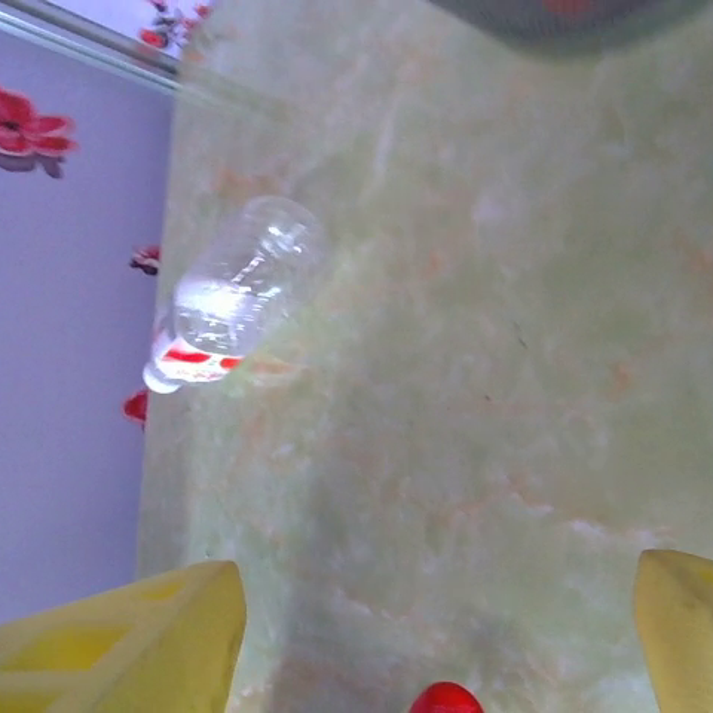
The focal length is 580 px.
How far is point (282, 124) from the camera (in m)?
0.439
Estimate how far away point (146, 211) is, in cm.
69.0
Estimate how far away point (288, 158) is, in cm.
42.7
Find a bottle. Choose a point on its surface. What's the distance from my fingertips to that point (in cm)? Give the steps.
Where the fingertips would meet: at (438, 584), depth: about 9.3 cm
Bottle: at (230, 306), depth: about 38.0 cm
Ahead = object depth - fingertip depth = 38.0 - 9.3 = 28.7 cm
Right of the fingertips: about -13.1 cm
Down from the fingertips: about -7.0 cm
Distance = sqrt(ahead^2 + right^2 + down^2) = sqrt(28.7^2 + (-13.1)^2 + (-7.0)^2) = 32.3 cm
